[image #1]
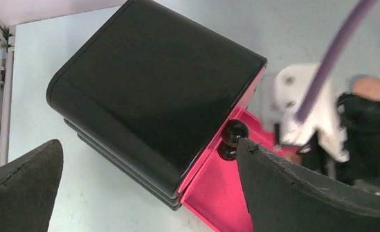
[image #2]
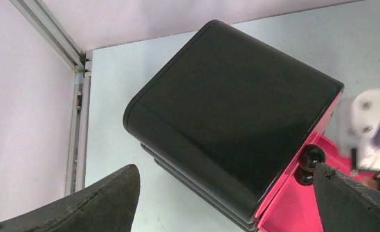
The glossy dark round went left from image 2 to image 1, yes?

yes

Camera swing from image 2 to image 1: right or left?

right

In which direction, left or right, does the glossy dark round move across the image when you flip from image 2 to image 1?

left

